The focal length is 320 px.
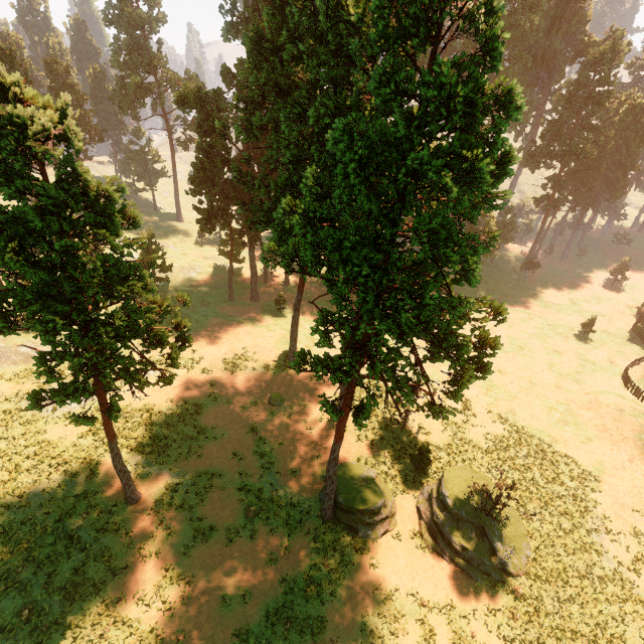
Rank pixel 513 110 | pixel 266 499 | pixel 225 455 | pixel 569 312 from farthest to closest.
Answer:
pixel 569 312
pixel 225 455
pixel 266 499
pixel 513 110

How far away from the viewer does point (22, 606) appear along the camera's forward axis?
1697cm

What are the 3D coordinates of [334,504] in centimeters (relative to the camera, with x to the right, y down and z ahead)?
(93, 1352, 2383)

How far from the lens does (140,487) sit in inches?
918

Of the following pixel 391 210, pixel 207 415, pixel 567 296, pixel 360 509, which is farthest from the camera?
pixel 567 296

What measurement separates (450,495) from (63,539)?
25.1 m

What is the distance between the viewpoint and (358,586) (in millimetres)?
20438

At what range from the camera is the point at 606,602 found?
20766mm

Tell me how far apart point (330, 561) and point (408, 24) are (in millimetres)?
27259

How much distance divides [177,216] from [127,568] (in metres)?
67.9

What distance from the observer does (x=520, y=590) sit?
2052 cm

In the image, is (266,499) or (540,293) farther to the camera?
(540,293)

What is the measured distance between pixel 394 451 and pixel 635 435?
937 inches

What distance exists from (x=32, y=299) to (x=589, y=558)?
36.1 meters

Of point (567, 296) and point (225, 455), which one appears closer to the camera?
point (225, 455)

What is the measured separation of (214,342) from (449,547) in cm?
3035

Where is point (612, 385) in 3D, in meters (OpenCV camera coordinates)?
(34.63, 7.62, 38.41)

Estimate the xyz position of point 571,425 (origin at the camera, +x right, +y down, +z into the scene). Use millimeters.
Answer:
(25910, 10730, 33500)

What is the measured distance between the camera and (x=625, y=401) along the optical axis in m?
35.4

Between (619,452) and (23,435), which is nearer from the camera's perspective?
(23,435)

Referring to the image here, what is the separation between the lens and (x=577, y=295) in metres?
59.6

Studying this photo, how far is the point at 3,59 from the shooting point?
126 ft

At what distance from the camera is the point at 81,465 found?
924 inches
